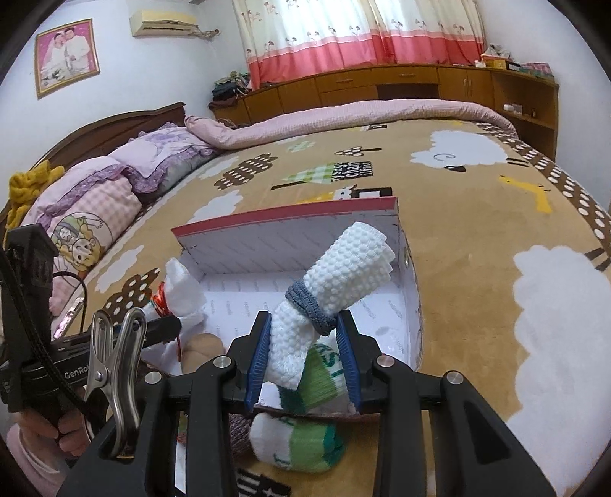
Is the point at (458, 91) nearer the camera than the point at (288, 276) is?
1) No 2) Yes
1
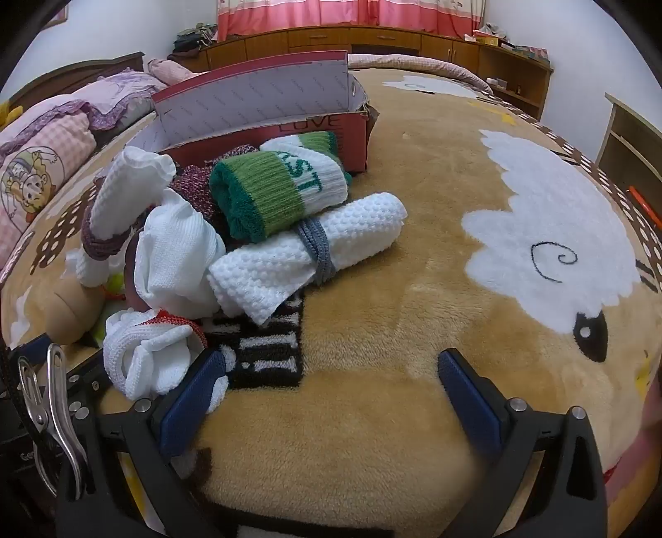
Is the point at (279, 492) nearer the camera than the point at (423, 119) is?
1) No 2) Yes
2
